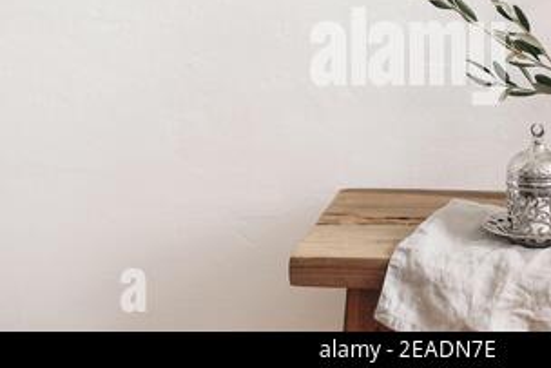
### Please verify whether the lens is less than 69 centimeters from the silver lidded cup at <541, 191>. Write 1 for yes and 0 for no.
0

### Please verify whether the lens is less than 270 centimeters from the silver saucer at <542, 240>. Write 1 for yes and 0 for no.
1

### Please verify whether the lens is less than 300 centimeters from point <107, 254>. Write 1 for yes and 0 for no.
1

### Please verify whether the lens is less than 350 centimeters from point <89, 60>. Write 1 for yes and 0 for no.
1

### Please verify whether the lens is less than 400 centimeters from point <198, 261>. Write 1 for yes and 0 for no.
1

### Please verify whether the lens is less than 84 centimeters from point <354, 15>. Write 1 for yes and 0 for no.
0

